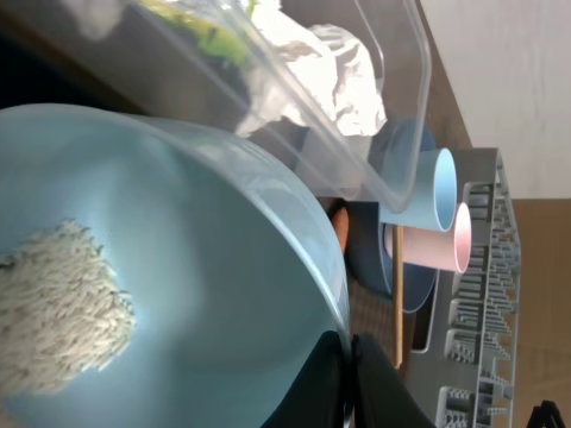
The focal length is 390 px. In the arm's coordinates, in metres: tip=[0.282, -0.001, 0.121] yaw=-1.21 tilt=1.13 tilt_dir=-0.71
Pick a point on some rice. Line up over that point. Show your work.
Rice: at (45, 308)
Spot straight below the gripper: (109, 302)
Gap right in the picture ≈ -0.016 m
Gap up in the picture ≈ 0.000 m
Picture right, in the arm's axes = (cos(yaw), sin(yaw)) = (cos(-1.21), sin(-1.21)) = (0.353, -0.936)
Picture up, in the arm's axes = (-sin(yaw), cos(yaw)) = (0.936, 0.353)
Move = gap right · picture right + gap up · picture up = -0.016 · (0.353, -0.936) + 0.000 · (0.936, 0.353) = (-0.006, 0.015) m
Goal = tip + move = (0.282, -0.001) + (-0.006, 0.015) = (0.276, 0.014) m
Distance to move = √((-0.006)² + 0.015²) = 0.016 m
Already lined up (within 0.02 m)? 0.016 < 0.02, so yes
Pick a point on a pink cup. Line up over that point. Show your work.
Pink cup: at (437, 250)
Spot straight below the gripper: (109, 302)
Gap right in the picture ≈ 0.309 m
Gap up in the picture ≈ -0.005 m (measured parallel to the ground, though from here the point appears above the landing spot)
Picture right, in the arm's axes = (cos(yaw), sin(yaw)) = (cos(-1.21), sin(-1.21)) = (0.353, -0.936)
Picture up, in the arm's axes = (-sin(yaw), cos(yaw)) = (0.936, 0.353)
Move = gap right · picture right + gap up · picture up = 0.309 · (0.353, -0.936) + (-0.005) · (0.936, 0.353) = (0.104, -0.291) m
Goal = tip + move = (0.282, -0.001) + (0.104, -0.291) = (0.386, -0.292) m
Distance to move = √(0.104² + (-0.291)²) = 0.309 m
Already lined up (within 0.02 m)? 0.309 ≥ 0.02, so no
